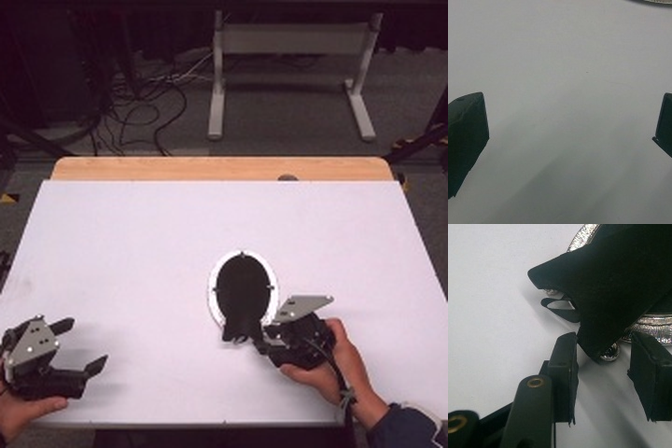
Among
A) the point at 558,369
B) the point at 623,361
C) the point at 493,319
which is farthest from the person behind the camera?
the point at 493,319

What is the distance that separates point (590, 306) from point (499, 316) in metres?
0.07

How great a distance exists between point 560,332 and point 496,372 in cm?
4.3

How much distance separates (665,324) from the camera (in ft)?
0.30

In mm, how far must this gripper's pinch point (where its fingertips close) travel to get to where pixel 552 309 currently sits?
40

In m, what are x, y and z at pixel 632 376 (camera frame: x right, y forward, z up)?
(0.037, 0.101, -0.021)

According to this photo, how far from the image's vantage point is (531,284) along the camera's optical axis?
0.14m

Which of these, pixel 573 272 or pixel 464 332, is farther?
pixel 464 332

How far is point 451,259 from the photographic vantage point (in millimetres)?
167

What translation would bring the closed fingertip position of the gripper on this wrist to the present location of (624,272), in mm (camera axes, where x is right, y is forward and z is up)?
(15, 6, 46)

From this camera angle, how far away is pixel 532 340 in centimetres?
12.5

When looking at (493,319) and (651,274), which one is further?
(493,319)

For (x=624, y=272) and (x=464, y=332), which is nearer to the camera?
(x=624, y=272)

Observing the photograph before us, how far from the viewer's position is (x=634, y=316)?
0.309 feet

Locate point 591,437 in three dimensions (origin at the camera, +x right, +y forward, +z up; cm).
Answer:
(1.5, 9.7, -4.9)

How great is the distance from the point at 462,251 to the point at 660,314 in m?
0.15

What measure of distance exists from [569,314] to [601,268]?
31mm

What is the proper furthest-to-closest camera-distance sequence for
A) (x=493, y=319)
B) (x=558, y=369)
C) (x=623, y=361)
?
1. (x=493, y=319)
2. (x=623, y=361)
3. (x=558, y=369)

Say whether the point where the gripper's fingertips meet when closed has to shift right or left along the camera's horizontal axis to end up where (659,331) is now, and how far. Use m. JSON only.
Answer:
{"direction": "right", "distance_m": 0.024}

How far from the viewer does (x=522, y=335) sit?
12.8 cm

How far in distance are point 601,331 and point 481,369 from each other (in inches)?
2.89

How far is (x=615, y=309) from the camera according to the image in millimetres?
97

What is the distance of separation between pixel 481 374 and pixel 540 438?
0.269ft

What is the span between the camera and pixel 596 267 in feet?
0.35

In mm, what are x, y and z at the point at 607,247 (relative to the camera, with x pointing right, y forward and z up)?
(30, 126, 56)

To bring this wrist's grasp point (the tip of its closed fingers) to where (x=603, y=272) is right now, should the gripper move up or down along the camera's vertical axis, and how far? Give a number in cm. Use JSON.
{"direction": "up", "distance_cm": 4.2}

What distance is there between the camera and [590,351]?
0.306 ft
